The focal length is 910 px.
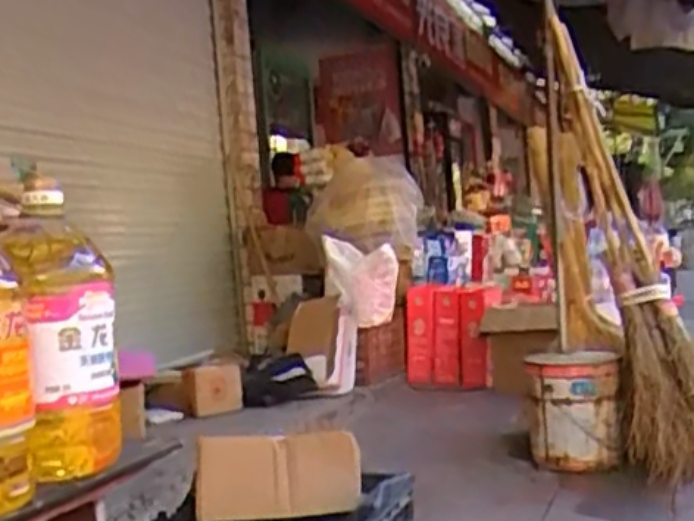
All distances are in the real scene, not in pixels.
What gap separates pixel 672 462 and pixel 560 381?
0.38 meters

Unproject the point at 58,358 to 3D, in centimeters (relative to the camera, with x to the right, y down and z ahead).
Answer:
(-33.8, 11.5, 107.8)

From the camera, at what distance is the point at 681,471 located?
2449 millimetres

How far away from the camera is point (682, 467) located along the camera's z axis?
2441mm

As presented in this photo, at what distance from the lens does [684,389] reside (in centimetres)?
243.5

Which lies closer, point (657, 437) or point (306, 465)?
point (306, 465)

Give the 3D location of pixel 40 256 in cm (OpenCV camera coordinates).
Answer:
(-37.2, -0.4, 112.0)

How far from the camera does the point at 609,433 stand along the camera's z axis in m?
2.56

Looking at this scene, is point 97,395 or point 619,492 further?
point 619,492

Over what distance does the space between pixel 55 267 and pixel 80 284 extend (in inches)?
1.63

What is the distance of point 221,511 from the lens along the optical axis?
145.8 cm

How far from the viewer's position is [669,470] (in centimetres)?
245.6

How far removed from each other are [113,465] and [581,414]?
5.862ft

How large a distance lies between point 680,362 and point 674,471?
11.67 inches

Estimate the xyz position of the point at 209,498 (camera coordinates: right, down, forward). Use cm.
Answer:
(-22.2, 38.4, 148.0)

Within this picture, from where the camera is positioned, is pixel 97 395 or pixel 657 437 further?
pixel 657 437

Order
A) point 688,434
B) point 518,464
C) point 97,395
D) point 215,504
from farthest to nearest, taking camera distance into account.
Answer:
point 518,464 > point 688,434 > point 215,504 > point 97,395

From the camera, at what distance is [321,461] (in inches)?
59.46

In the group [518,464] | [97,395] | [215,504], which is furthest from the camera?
[518,464]

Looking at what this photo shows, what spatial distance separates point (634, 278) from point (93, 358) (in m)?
2.14

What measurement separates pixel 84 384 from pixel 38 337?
3.03 inches

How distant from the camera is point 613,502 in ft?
7.69

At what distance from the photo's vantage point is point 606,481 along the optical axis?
252.2 cm
